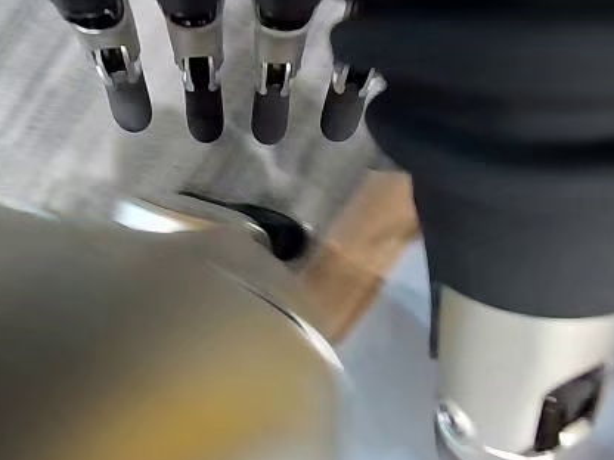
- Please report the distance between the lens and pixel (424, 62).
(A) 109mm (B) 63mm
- (B)
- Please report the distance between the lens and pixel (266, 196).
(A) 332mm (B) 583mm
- (B)
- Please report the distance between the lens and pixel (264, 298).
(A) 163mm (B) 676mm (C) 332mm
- (A)
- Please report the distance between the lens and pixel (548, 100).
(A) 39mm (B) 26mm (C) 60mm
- (C)
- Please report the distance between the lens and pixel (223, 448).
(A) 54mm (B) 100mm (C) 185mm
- (B)
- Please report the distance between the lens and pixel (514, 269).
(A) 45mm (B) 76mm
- (B)
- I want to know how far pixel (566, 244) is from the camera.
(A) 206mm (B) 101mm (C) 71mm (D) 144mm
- (C)
